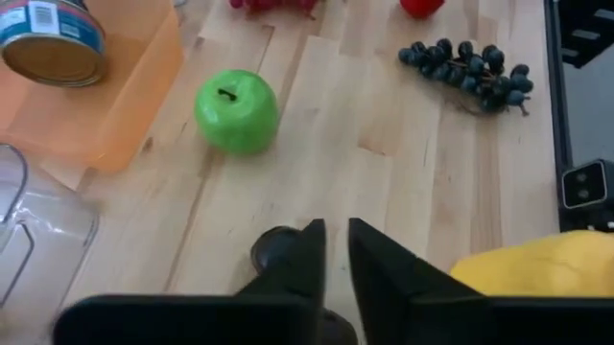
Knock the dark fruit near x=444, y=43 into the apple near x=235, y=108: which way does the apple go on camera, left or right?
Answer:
Left
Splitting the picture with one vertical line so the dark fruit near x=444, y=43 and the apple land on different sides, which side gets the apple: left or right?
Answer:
Left
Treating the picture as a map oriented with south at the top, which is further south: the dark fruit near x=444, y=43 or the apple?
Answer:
The dark fruit
